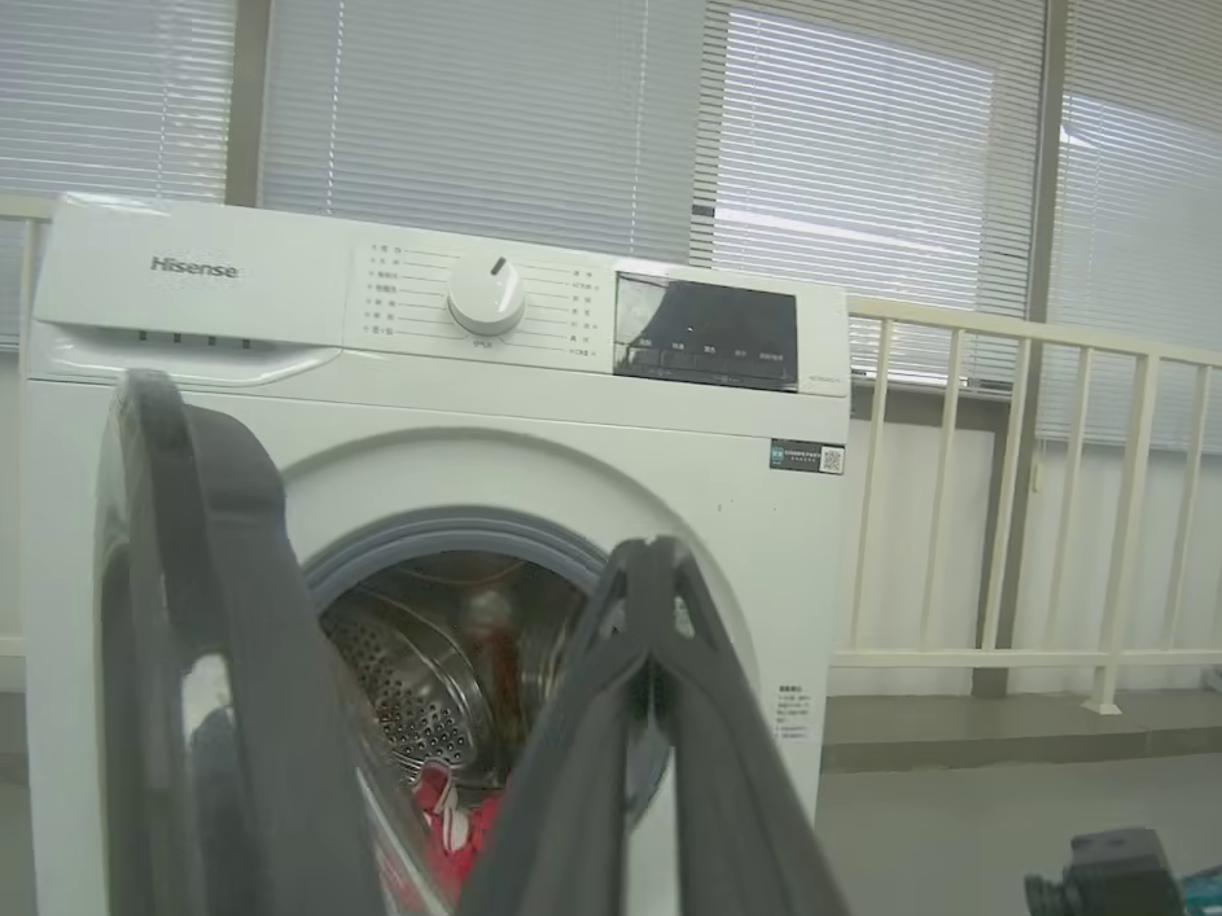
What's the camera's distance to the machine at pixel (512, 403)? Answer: ~470 mm
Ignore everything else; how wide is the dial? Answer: ~53 mm
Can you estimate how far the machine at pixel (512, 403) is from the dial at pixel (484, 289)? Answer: ~84 mm
